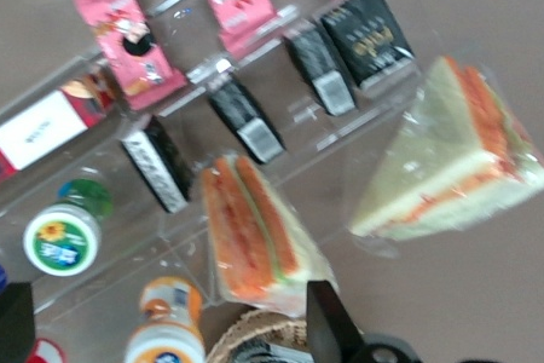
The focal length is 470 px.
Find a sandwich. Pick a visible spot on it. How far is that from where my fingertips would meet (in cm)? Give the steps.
Where the fingertips would meet: pixel (174, 285), depth: about 15.5 cm
Sandwich: pixel (462, 161), depth: about 27.0 cm
Ahead = object depth - fingertip depth = 27.0 - 15.5 = 11.5 cm
Right of the fingertips: about 16.0 cm
Down from the fingertips: about -3.2 cm
Straight-line distance = sqrt(ahead^2 + right^2 + down^2) = sqrt(11.5^2 + 16.0^2 + (-3.2)^2) = 20.0 cm
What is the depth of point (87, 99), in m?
0.393
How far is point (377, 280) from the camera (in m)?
0.557
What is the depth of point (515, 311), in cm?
56.7
